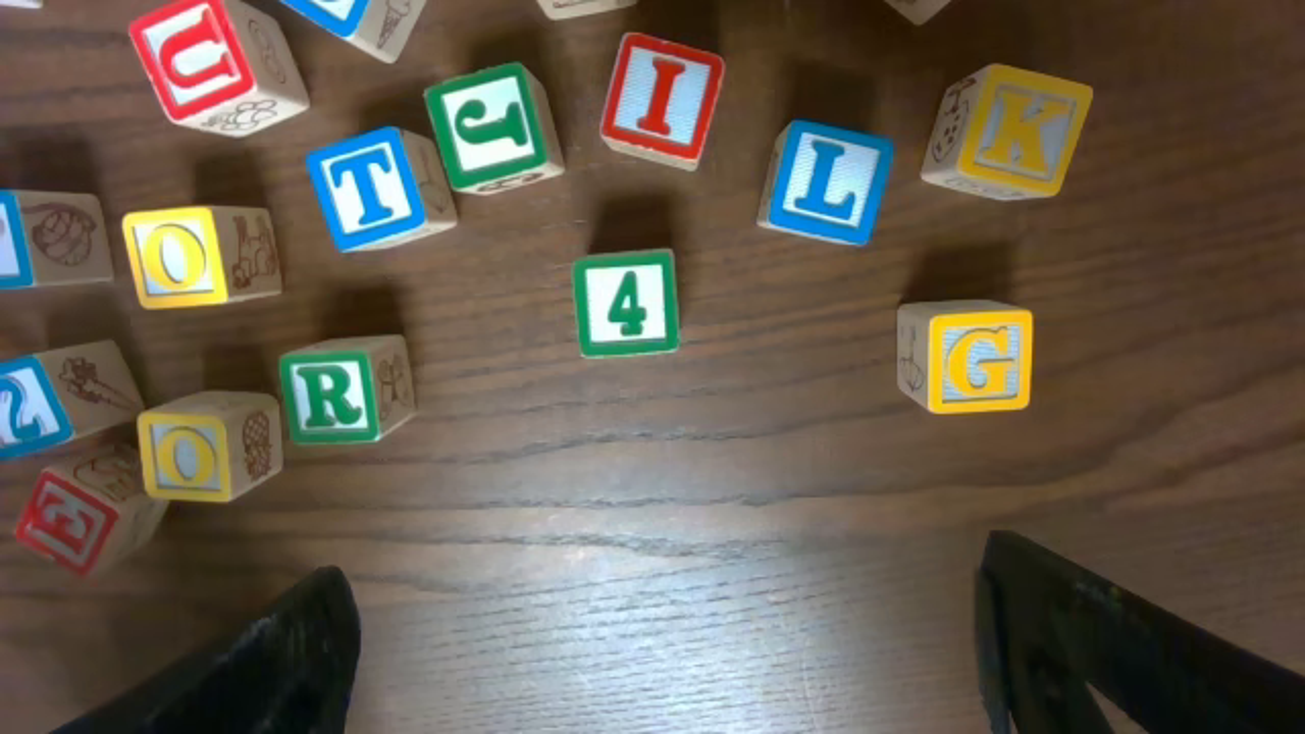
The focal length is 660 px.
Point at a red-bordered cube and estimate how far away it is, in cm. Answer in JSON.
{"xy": [663, 92], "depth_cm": 18.5}
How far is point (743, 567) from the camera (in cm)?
24.5
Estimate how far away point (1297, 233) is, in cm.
21.2
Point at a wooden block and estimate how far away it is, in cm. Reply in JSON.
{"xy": [1012, 113], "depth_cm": 18.0}
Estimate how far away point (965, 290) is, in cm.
22.1
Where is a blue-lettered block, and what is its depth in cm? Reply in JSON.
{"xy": [826, 180], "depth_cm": 18.7}
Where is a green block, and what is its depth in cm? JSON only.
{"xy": [627, 302], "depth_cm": 19.8}
